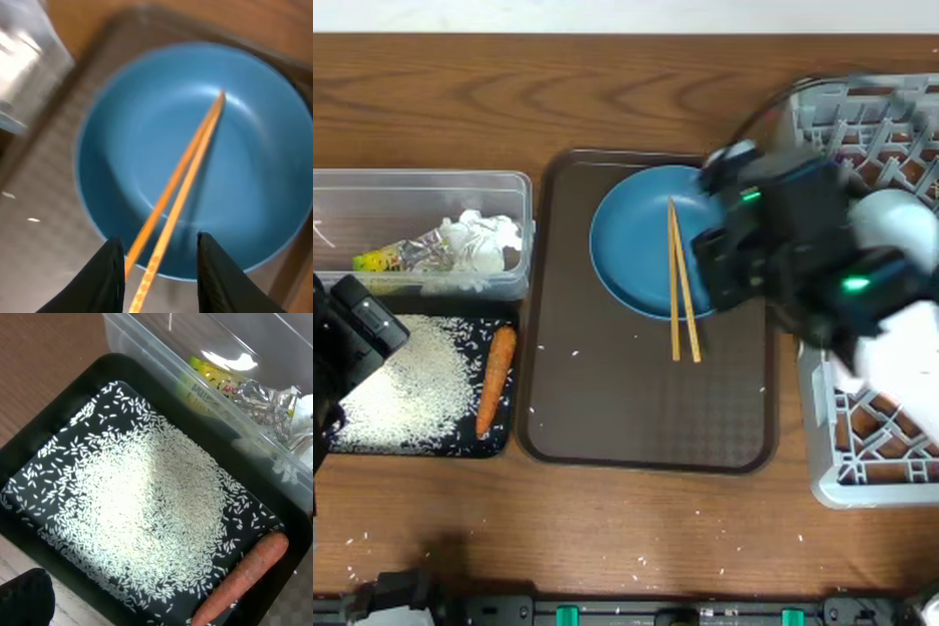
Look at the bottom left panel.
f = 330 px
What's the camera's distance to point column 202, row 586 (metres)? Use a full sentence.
The camera is separated from point column 202, row 586 by 0.322 m.
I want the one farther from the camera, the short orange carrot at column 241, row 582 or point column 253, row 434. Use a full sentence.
Of the short orange carrot at column 241, row 582 and point column 253, row 434, the one farther from the camera is the short orange carrot at column 241, row 582.
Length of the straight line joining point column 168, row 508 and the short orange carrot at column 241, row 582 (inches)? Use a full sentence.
The actual distance between point column 168, row 508 and the short orange carrot at column 241, row 582 is close to 4.0 in.
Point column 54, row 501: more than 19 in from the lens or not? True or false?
false
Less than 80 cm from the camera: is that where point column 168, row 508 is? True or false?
true
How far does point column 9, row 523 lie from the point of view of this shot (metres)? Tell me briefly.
Point column 9, row 523 sits 0.313 m from the camera.
